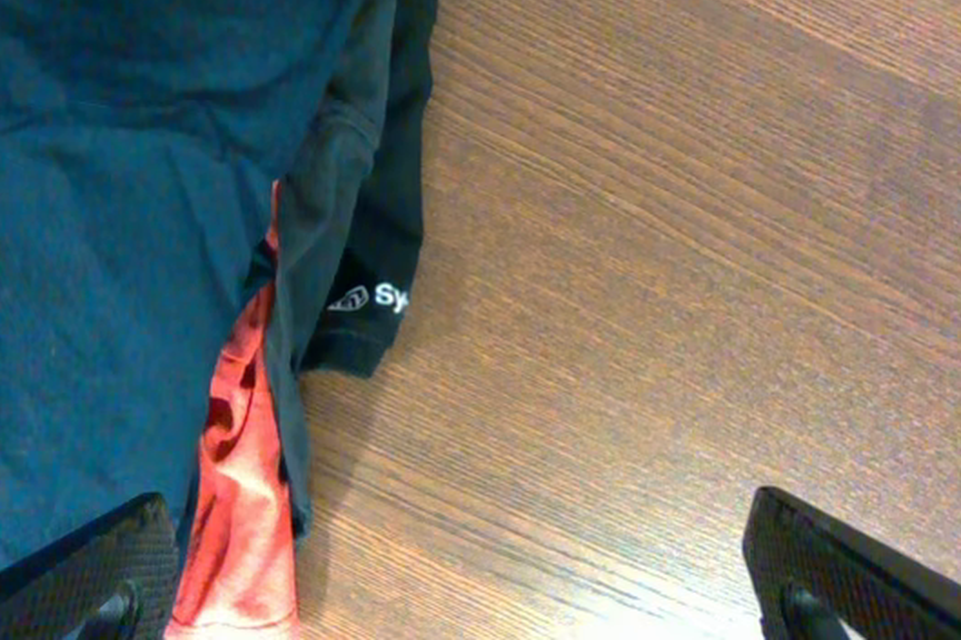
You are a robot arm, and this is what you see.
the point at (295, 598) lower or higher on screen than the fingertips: Lower.
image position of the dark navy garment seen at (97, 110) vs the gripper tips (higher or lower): Higher.
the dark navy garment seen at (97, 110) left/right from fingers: Left 124 millimetres.
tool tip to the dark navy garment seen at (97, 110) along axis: 137 millimetres.
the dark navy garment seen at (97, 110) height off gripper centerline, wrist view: Up 47 millimetres.
